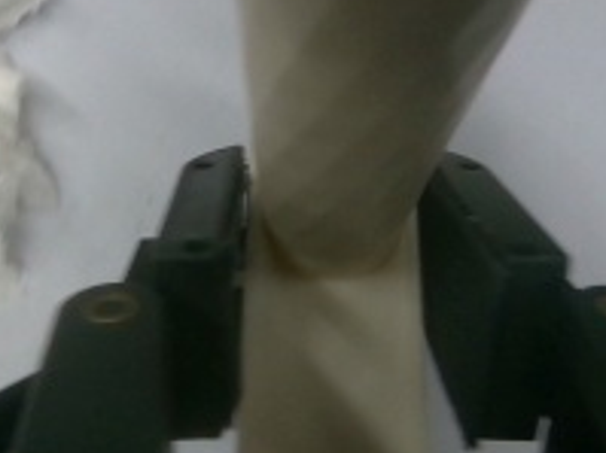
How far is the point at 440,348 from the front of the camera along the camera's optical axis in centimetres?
9.2

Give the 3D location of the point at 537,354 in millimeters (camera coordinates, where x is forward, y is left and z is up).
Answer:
(78, -27, -14)

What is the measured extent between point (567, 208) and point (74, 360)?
0.171 m

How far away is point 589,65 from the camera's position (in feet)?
0.720

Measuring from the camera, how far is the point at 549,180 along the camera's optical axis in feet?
0.669

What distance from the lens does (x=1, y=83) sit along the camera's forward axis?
186 millimetres

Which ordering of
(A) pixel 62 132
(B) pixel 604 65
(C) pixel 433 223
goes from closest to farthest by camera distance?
(C) pixel 433 223 < (A) pixel 62 132 < (B) pixel 604 65

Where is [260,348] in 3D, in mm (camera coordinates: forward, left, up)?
(86, 6, -15)

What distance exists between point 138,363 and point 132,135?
5.70 inches

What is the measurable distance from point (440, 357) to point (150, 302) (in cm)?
4.1

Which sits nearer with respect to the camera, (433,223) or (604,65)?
(433,223)

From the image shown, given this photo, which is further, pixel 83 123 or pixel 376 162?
pixel 83 123

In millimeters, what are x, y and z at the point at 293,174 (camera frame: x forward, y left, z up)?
(73, 1, 6)

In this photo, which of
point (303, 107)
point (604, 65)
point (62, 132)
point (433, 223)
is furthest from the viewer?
point (604, 65)

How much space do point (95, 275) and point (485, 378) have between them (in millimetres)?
130

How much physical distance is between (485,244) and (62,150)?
0.151 meters

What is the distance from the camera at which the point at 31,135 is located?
0.196 metres

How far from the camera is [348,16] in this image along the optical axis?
49 mm

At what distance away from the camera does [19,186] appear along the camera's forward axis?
182 mm

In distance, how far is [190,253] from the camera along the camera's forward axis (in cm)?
7.8

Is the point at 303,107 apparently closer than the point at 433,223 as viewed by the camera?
Yes

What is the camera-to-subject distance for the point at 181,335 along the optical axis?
0.260 feet

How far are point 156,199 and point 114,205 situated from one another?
0.041 ft
